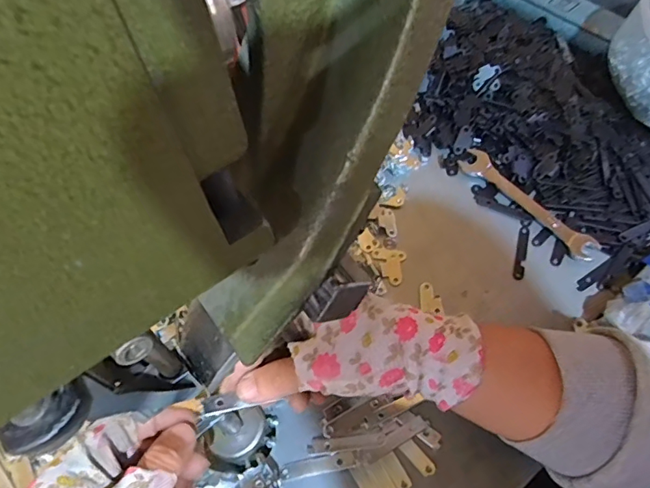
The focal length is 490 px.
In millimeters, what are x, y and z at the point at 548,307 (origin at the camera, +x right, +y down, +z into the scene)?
(180, 51, 376)

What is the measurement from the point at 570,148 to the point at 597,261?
0.11 meters

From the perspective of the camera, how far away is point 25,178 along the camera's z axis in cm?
9.0

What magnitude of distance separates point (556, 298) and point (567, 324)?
24mm

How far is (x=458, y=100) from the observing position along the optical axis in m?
0.49

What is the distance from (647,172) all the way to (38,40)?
489mm

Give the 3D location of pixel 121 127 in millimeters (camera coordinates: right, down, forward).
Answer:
(-37, -21, 95)

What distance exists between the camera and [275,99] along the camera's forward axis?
0.15 metres

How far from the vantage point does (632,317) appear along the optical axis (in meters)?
0.34

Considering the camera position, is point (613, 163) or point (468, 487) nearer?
point (468, 487)

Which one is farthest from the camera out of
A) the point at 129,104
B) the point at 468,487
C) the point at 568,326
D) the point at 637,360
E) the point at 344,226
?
the point at 568,326

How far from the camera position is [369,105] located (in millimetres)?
136

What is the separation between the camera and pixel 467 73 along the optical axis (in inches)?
19.71

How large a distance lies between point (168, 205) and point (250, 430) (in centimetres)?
25.7

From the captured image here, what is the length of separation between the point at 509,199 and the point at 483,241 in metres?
0.05

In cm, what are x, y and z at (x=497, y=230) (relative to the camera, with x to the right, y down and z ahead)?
(15.1, -1.2, 41.2)

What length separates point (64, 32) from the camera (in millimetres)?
79

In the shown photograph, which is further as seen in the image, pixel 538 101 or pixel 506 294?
pixel 538 101

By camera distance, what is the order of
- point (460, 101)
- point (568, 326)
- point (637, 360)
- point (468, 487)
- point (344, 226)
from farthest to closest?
1. point (460, 101)
2. point (568, 326)
3. point (468, 487)
4. point (637, 360)
5. point (344, 226)

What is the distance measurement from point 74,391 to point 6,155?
0.10m

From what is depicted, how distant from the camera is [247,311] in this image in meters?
0.18

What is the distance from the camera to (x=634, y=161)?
434mm

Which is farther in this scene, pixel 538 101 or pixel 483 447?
pixel 538 101
